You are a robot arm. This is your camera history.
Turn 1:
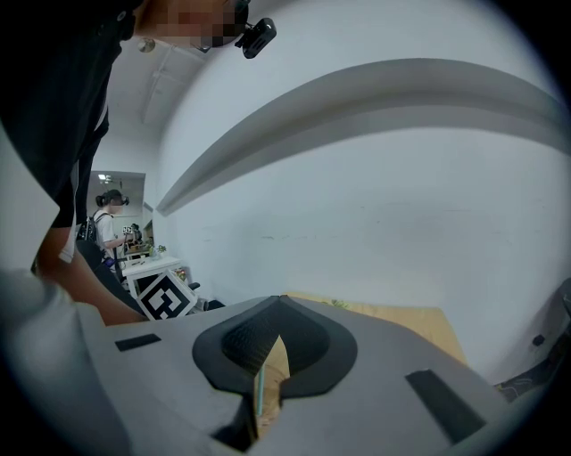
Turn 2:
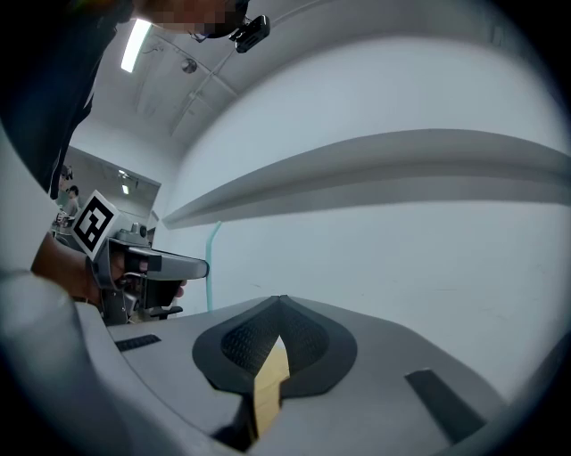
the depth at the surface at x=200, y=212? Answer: Somewhere near 111.3 centimetres.
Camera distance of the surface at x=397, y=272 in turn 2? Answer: 31.9 centimetres, roughly.
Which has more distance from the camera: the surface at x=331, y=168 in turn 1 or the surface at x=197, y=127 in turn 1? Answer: Probably the surface at x=197, y=127 in turn 1.
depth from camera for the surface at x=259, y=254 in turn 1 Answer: Around 64.9 centimetres.
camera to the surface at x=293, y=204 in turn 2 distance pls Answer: Approximately 58.6 centimetres.
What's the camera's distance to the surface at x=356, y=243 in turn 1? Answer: I'd say 41.1 centimetres.
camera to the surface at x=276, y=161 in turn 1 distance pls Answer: 56.2 centimetres.
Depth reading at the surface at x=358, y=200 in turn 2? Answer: Approximately 43.9 centimetres.
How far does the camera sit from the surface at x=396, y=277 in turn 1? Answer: I'd say 34.1 centimetres.
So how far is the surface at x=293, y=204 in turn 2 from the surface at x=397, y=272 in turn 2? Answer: Roughly 45.9 centimetres.
